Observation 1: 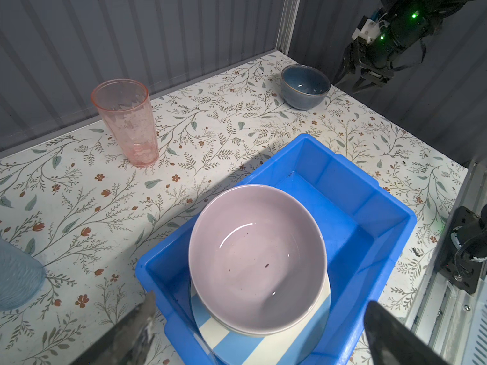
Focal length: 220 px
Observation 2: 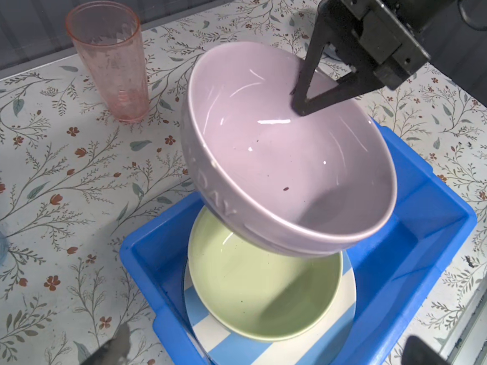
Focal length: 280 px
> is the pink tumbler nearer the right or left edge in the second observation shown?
Left
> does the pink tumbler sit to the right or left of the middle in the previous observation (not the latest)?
Left
